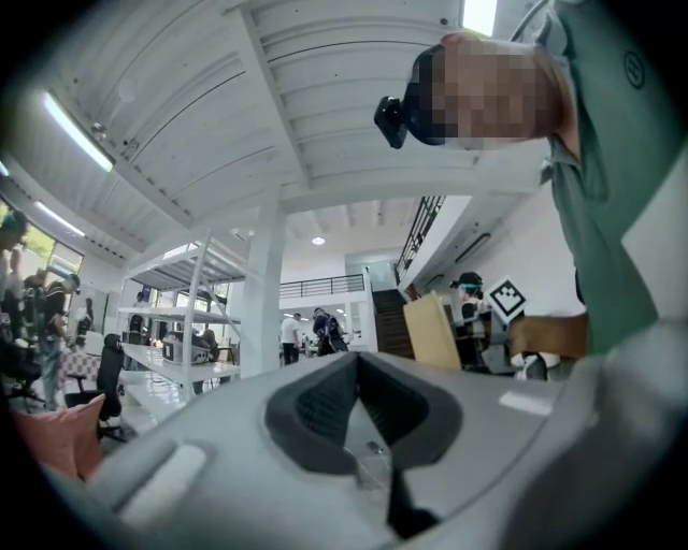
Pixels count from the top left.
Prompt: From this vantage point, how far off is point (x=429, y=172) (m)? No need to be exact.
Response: approximately 1.54 metres

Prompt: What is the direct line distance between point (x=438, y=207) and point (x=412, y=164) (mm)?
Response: approximately 1820 millimetres

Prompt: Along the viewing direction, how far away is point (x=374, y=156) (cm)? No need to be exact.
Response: approximately 147 centimetres

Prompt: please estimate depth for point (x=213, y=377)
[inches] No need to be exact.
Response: approximately 32 inches

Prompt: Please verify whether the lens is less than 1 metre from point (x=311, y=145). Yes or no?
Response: no

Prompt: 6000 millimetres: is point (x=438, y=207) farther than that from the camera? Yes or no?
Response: no

